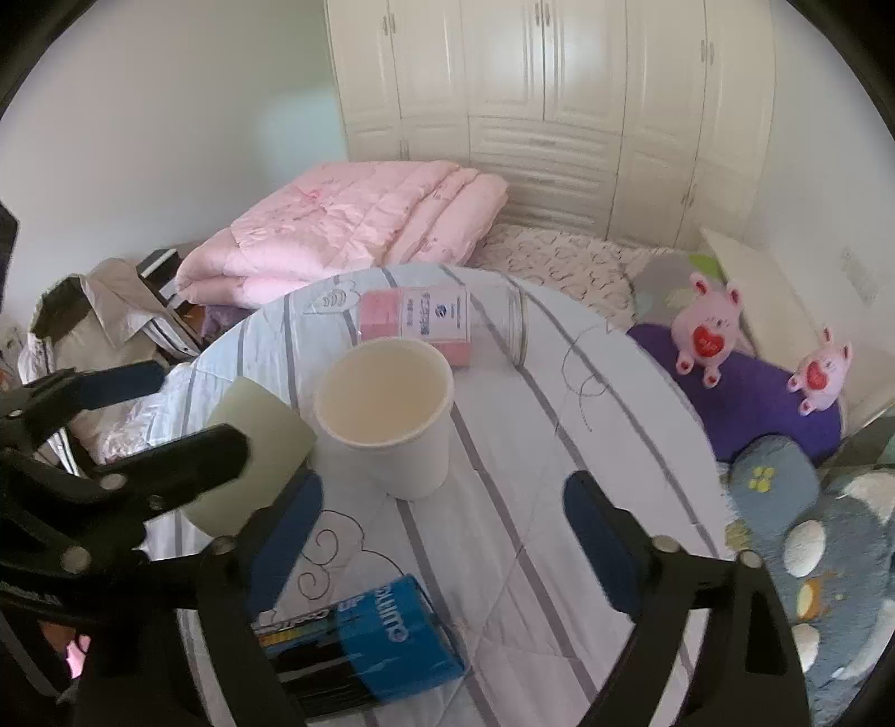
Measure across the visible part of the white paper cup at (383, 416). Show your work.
Actual size ≈ 6.8 cm
Edge pixels: (314, 411), (449, 422)
Size in the image = √((449 - 314)² + (422 - 411)²) = 135 px
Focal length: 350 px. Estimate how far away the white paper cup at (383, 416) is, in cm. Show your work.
Distance from the camera = focal length × actual size / size in the image = 350 × 6.8 / 135 = 17.6 cm
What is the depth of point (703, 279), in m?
0.39
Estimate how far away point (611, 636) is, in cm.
14.7
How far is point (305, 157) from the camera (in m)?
2.43
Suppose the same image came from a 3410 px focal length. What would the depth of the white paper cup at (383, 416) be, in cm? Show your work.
Distance from the camera = focal length × actual size / size in the image = 3410 × 6.8 / 135 = 171.8 cm
